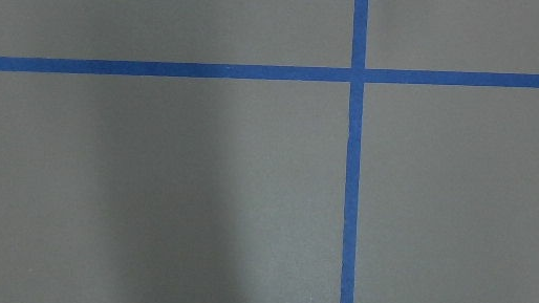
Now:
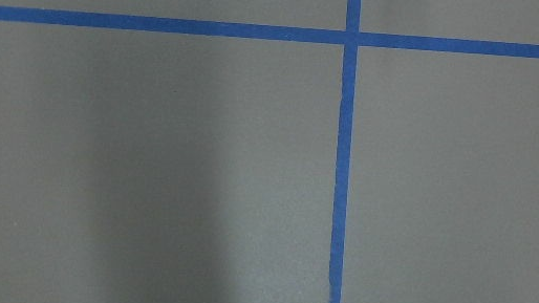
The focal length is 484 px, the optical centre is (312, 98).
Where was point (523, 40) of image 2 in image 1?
[532, 70]
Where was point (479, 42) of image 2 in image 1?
[487, 74]
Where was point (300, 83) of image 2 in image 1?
[307, 122]
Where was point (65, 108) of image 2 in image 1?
[74, 155]
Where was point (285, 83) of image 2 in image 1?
[292, 122]
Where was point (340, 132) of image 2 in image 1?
[348, 169]
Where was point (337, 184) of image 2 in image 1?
[347, 220]
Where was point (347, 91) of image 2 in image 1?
[355, 128]
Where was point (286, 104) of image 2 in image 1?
[294, 143]
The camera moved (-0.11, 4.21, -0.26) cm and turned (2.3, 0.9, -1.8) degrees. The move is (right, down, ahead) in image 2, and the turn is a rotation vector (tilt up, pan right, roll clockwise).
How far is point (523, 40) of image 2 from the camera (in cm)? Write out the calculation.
Match in image 1: (532, 70)
Lens distortion: small
Without the rotation = (532, 70) rotated by (-2.3, -0.9, 1.8) degrees = (523, 96)
Shift in y = 96 - 40 = 56 px
Pixels from centre = 96 - 98 = -2 px
Depth = (focal length · move down - pixels from centre · move ahead) / shift = (484 · 4.21 - (-2) · (-0.26)) / 56 = (2037.64 - 0.52) / 56 = 2037.12 / 56 = 36.4 cm
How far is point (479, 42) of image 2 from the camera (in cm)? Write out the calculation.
Match in image 1: (487, 74)
Lens distortion: small
Without the rotation = (487, 74) rotated by (-2.3, -0.9, 1.8) degrees = (479, 99)
Shift in y = 99 - 42 = 57 px
Pixels from centre = 99 - 98 = 1 px
Depth = (focal length · move down - pixels from centre · move ahead) / shift = (484 · 4.21 - 1 · (-0.26)) / 57 = (2037.64 - (-0.26)) / 57 = 2037.9 / 57 = 35.8 cm
